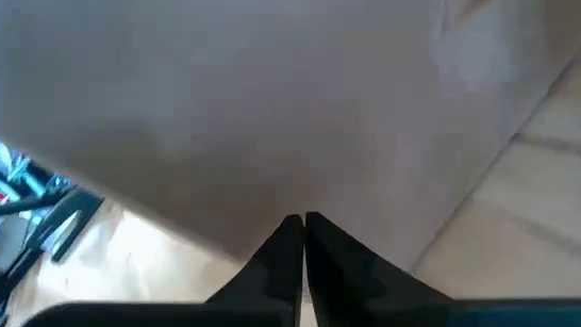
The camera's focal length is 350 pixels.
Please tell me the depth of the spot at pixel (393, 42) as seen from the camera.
134 millimetres

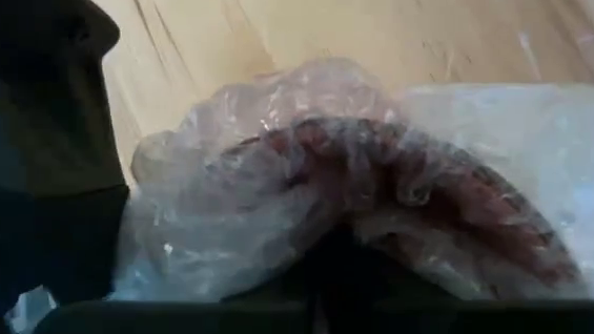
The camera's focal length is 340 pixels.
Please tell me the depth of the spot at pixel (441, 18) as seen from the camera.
150 millimetres

